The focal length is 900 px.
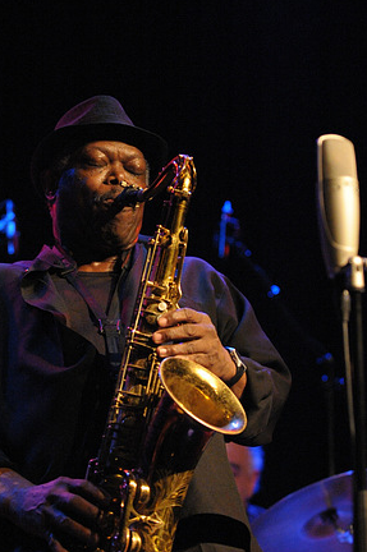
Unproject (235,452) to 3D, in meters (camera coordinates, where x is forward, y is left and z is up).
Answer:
(5.76, -0.33, -1.12)

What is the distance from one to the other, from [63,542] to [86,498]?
5.8 inches

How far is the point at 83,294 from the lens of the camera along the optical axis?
336cm

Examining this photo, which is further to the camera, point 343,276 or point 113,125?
point 113,125

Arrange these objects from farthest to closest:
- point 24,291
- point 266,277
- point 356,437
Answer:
point 266,277
point 24,291
point 356,437

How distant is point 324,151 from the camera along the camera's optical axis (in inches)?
104

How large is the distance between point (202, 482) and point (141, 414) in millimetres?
301

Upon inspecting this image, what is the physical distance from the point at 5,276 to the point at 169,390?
814mm

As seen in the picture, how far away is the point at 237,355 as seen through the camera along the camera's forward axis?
9.94ft

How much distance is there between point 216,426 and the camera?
288 centimetres

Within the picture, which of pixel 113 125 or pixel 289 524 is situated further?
pixel 289 524

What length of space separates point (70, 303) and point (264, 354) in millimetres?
732

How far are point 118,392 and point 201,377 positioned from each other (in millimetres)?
306

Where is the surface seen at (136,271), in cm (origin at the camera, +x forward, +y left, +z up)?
(349, 18, 2)

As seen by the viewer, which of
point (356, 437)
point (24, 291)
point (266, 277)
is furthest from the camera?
point (266, 277)

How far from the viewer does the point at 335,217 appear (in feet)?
8.40

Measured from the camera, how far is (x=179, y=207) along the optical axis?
11.6 feet

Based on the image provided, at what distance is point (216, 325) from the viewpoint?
3342mm

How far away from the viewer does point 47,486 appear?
8.98 feet

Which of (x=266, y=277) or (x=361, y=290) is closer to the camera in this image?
(x=361, y=290)

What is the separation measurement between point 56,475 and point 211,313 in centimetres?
84

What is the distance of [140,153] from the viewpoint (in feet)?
12.2

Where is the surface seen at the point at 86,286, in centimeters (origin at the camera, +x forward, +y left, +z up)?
(346, 38, -4)
